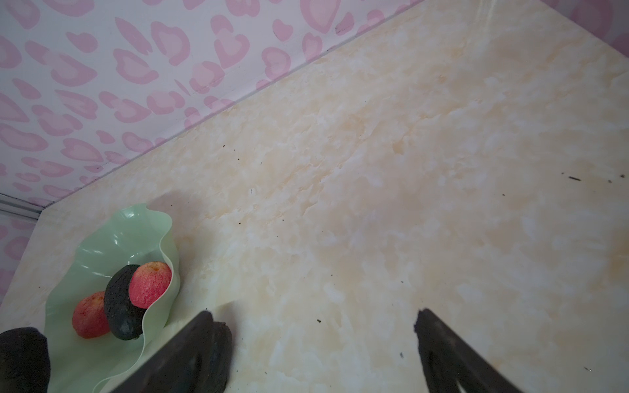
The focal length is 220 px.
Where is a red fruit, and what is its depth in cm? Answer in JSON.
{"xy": [151, 277], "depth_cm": 27.3}
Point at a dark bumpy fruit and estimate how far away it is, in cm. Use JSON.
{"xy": [123, 314], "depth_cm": 28.0}
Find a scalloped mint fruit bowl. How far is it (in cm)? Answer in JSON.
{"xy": [134, 238], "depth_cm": 35.6}
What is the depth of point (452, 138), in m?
0.265
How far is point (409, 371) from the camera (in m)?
0.196
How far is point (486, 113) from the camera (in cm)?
26.2
